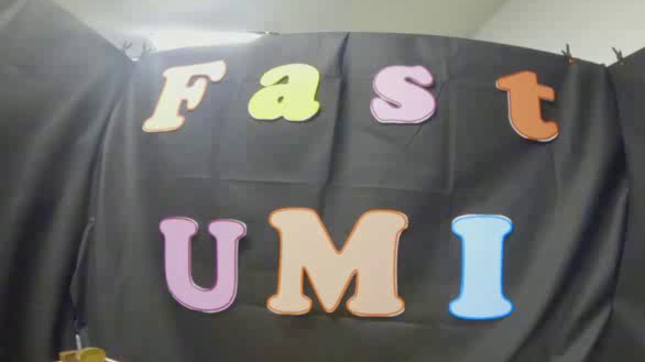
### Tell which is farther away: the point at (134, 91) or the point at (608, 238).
point at (134, 91)

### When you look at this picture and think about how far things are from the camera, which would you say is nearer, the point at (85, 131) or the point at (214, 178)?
point at (214, 178)

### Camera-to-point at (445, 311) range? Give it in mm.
780

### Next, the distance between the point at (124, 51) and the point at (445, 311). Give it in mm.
1790

